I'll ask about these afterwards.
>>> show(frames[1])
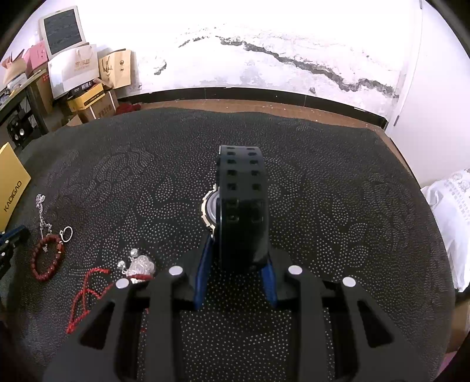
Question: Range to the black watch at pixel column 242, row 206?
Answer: 8.9 cm.

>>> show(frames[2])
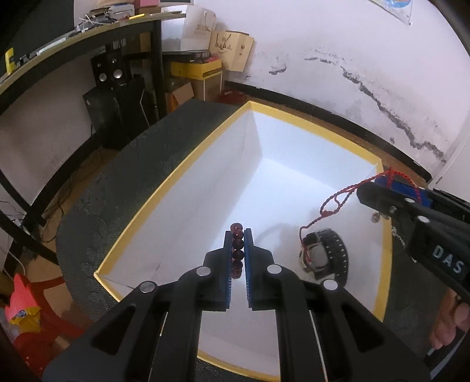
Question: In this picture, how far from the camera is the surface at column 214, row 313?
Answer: 17.6 cm.

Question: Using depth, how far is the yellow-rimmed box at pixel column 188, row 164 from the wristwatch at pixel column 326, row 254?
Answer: 18.4 cm.

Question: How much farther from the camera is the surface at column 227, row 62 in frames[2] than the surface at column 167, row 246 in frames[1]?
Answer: 102.0 cm.

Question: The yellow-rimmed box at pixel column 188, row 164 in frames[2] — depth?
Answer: 18.0 cm.

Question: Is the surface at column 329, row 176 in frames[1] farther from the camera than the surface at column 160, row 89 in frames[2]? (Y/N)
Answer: N.

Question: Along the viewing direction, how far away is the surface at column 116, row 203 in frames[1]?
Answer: 14.9 cm.

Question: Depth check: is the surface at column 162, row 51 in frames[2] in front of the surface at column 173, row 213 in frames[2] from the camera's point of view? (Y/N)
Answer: N.

